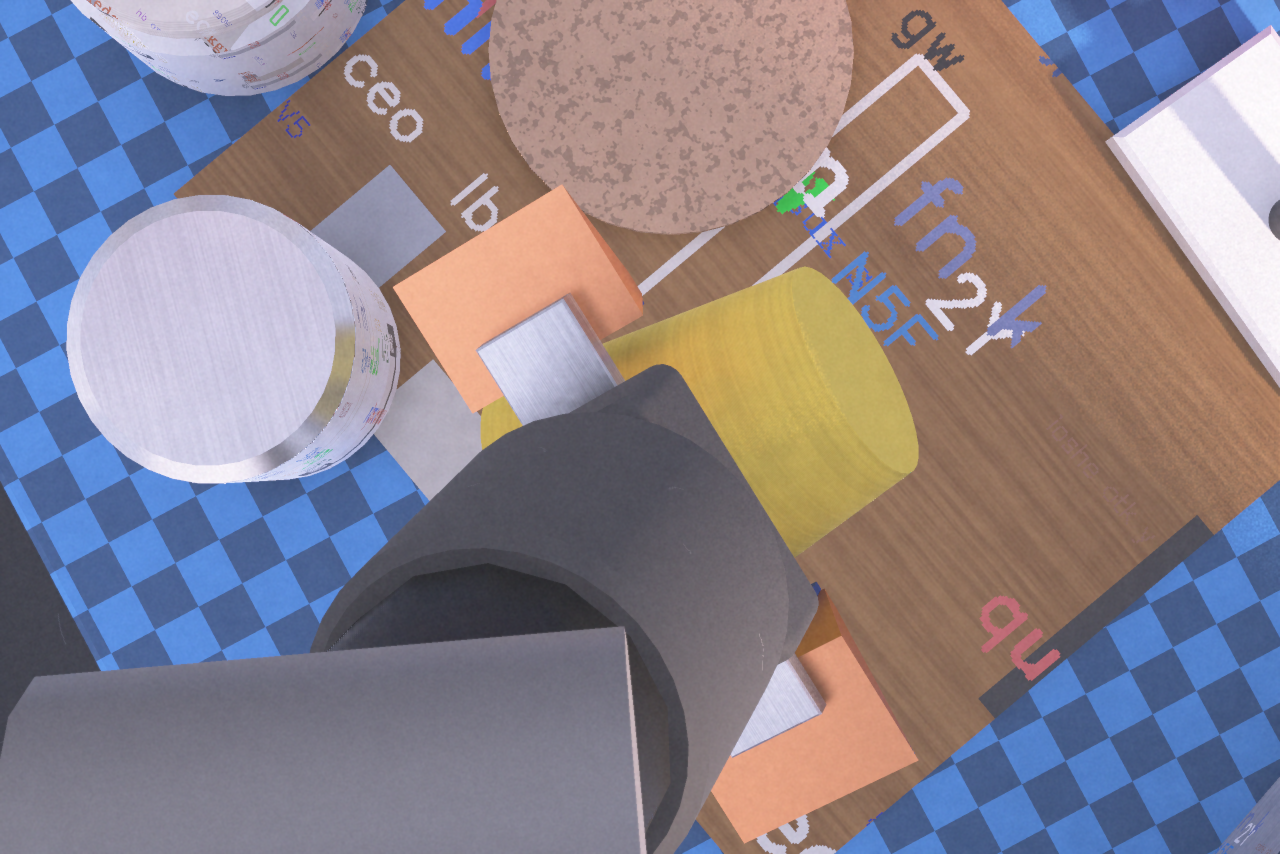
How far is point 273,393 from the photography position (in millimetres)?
595

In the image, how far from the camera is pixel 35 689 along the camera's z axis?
1.233 feet

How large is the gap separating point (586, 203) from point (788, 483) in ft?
0.561

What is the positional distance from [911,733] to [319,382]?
0.212 meters

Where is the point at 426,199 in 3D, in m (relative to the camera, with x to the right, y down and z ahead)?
(-0.058, -0.062, 0.717)

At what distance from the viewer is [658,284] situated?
28.23 inches

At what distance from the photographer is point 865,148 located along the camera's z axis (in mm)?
718

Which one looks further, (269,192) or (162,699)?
(269,192)

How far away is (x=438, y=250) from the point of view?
71.7cm

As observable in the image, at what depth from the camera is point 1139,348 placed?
0.717m

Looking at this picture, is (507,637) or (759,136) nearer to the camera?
(507,637)

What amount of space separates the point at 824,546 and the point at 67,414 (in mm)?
210

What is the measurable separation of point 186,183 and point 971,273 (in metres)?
0.216

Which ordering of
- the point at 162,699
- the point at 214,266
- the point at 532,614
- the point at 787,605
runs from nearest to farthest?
the point at 162,699
the point at 532,614
the point at 787,605
the point at 214,266

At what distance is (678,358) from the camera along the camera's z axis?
1.879 ft

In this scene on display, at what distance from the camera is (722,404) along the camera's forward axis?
0.564 meters

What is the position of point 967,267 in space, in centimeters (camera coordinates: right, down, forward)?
(9.0, -4.4, 71.7)
